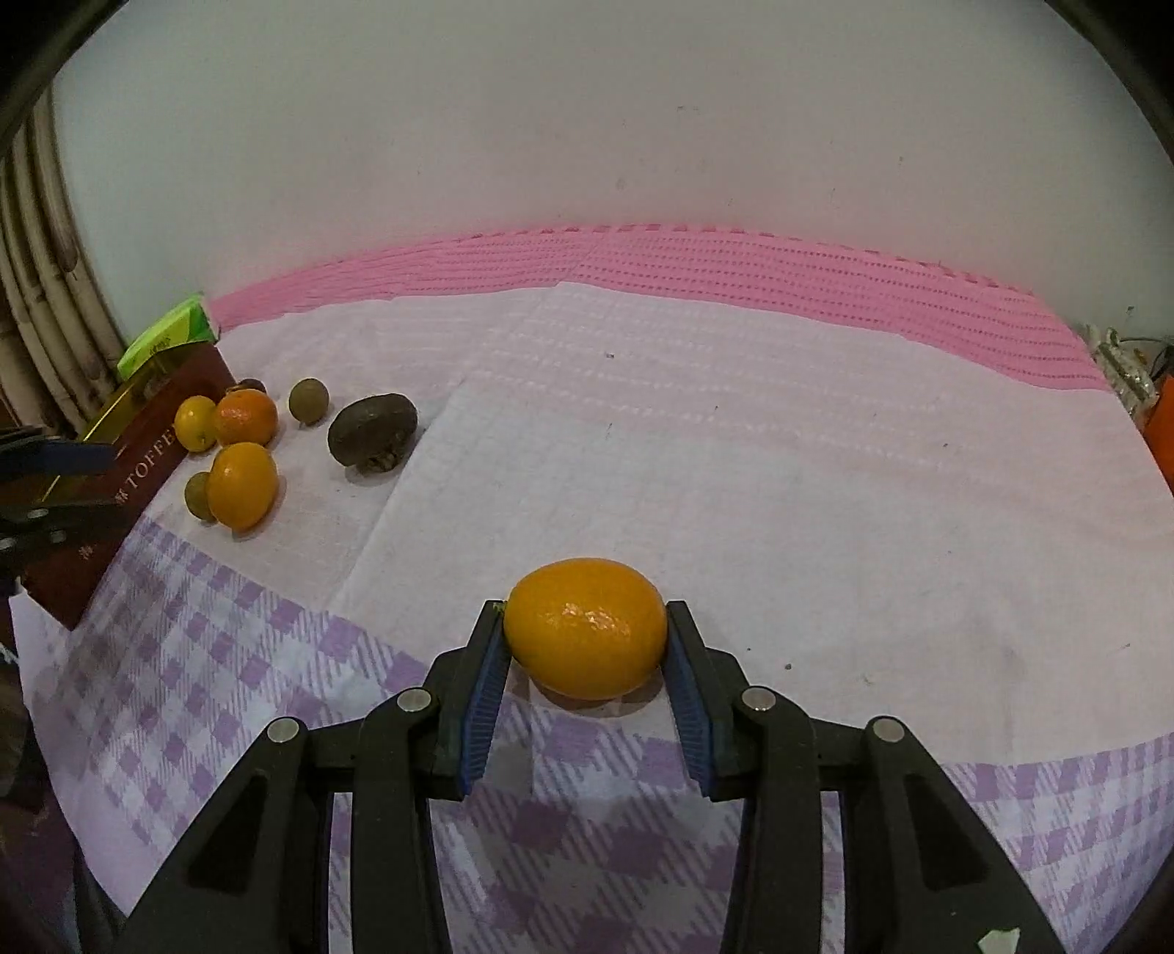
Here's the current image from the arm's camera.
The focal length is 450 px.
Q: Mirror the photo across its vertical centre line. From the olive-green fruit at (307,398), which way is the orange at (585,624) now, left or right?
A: Left.
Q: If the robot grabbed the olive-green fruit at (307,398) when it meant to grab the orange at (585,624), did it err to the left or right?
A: Left.
